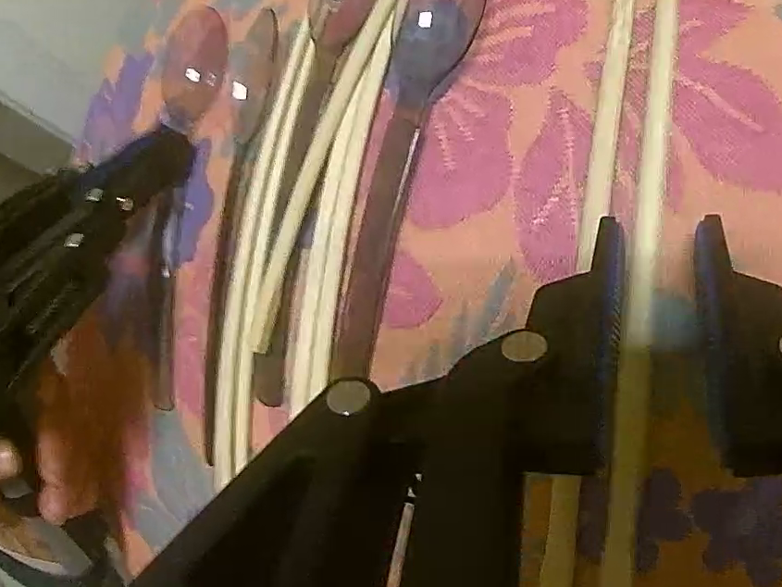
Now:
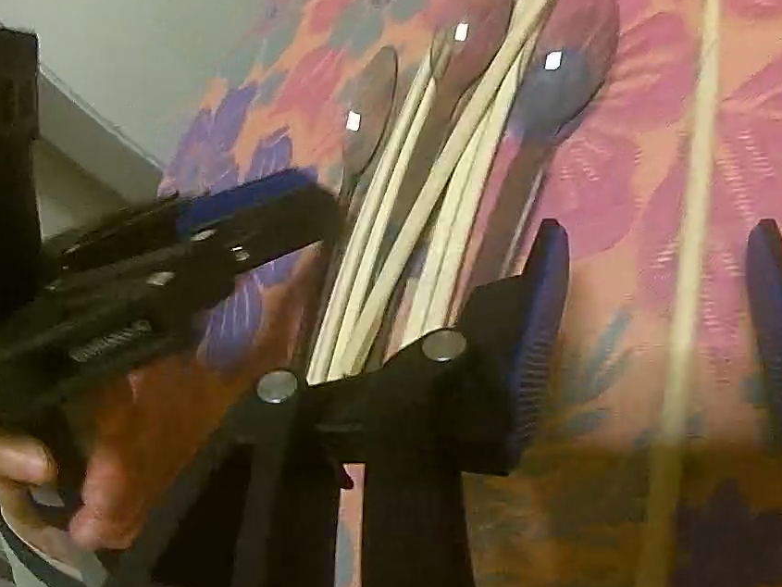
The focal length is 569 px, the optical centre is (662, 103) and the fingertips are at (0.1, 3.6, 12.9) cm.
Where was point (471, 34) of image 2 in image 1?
out of view
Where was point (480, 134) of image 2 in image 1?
[359, 96]
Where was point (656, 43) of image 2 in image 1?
out of view
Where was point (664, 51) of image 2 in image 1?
[537, 1]
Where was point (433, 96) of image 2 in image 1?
[313, 58]
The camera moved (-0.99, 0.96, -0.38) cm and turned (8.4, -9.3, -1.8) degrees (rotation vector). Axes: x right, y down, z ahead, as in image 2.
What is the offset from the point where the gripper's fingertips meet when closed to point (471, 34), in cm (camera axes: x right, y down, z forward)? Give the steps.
In image 1: out of view, so can't triangulate
Depth by eye ≈ 21.0 cm
Right of the camera ≈ -7.4 cm
Down from the camera ≈ -2.6 cm
Offset = (right, down, depth) - fingertips = (-7.4, -2.6, 21.0) - (0.1, 3.6, 12.9) = (-7.5, -6.2, 8.1) cm
Is that point where the fingertips would close? no
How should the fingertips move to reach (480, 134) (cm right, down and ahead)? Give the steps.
In image 1: (359, 96)
Lens distortion: too large to triangulate
Depth by eye ≈ 17.7 cm
Right of the camera ≈ -5.9 cm
Down from the camera ≈ 1.0 cm
Offset = (right, down, depth) - fingertips = (-5.9, 1.0, 17.7) - (0.1, 3.6, 12.9) = (-6.0, -2.6, 4.8) cm
Is that point where the fingertips would close? no
